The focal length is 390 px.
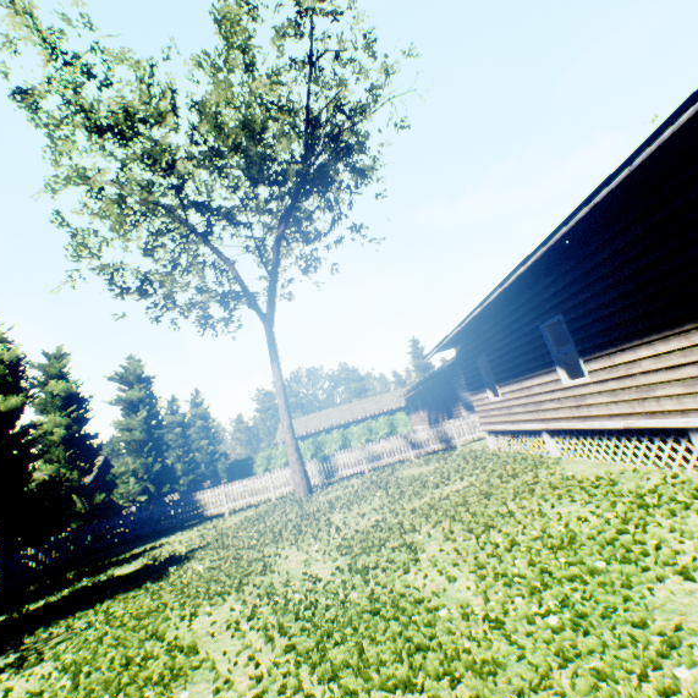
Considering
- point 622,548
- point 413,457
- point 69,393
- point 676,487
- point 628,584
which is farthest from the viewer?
point 69,393

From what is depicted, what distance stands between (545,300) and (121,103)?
45.3 feet

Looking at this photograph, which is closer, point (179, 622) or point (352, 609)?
point (352, 609)

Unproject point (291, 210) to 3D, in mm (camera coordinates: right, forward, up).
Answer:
(-3042, 20259, 7251)

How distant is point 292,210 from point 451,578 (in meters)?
18.0

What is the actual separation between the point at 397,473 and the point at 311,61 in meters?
18.0

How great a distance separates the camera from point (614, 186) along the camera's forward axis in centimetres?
506

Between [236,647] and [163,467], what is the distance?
33450mm

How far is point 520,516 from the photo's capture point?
702cm

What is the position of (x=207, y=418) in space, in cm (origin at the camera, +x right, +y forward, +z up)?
(-1752, 4774, -854)

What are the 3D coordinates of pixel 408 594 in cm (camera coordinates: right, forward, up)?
(79, 532, -327)

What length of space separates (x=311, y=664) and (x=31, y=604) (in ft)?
38.2

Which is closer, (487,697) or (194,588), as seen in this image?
(487,697)

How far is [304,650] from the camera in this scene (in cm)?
459

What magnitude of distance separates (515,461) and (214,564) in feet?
29.1

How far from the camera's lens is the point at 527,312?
33.9ft

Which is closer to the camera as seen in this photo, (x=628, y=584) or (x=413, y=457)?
(x=628, y=584)

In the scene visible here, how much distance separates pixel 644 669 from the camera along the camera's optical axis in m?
2.99

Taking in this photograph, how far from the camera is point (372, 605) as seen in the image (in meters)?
5.20

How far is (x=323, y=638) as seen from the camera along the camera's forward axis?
15.5ft

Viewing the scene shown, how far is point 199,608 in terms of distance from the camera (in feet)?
23.3

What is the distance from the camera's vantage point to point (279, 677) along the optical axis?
4.18m

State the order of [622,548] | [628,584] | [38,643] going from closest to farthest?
[628,584] < [622,548] < [38,643]
